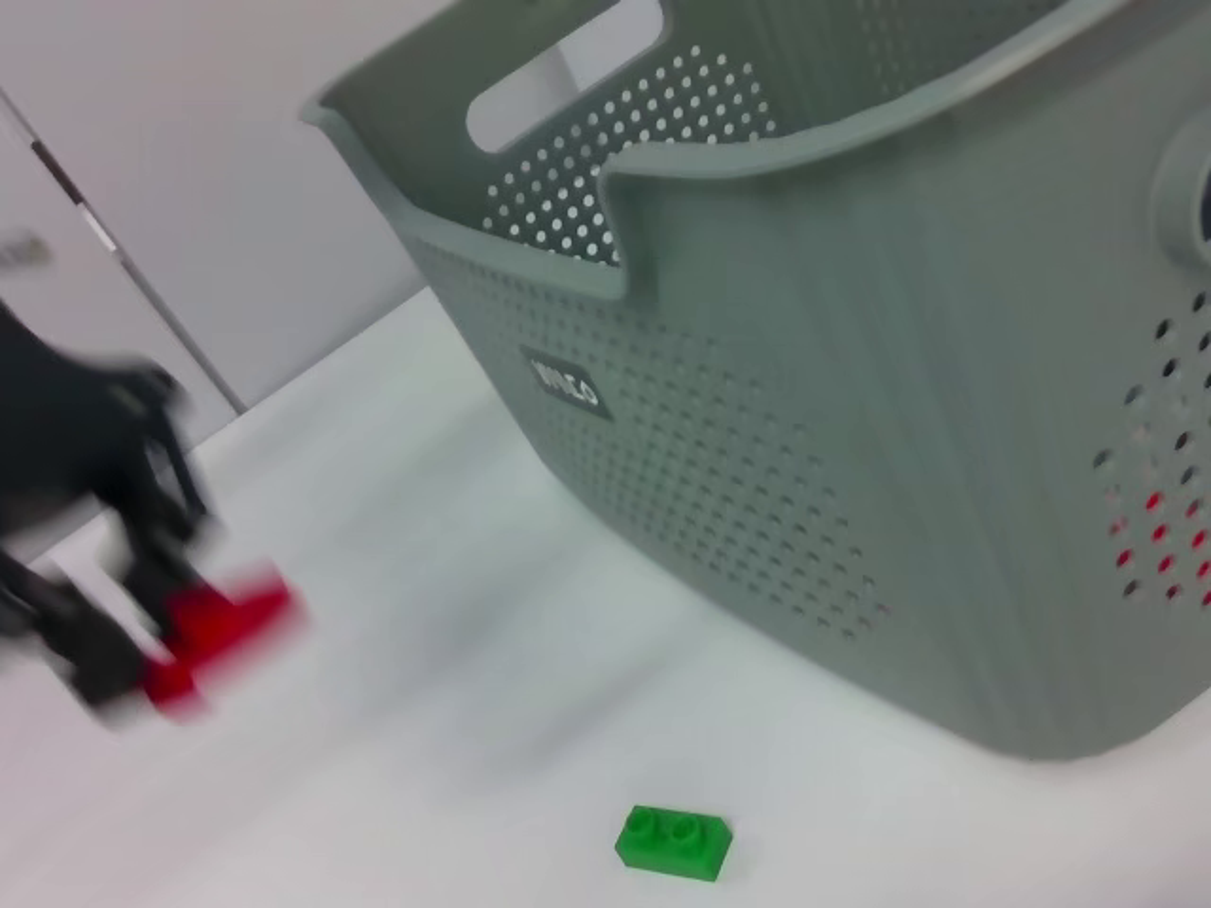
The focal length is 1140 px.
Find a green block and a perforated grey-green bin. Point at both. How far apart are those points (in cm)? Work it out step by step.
Green block: at (670, 842), depth: about 33.9 cm
Perforated grey-green bin: at (880, 369), depth: about 23.1 cm
Gap across the image: about 13.6 cm
Depth gap = 33.9 - 23.1 = 10.8 cm
Straight-line distance = sqrt(gap across the image^2 + depth gap^2) = sqrt(13.6^2 + 10.8^2) = 17.4 cm
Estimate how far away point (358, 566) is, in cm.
55.8
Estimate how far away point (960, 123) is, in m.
0.193
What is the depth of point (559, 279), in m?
0.302
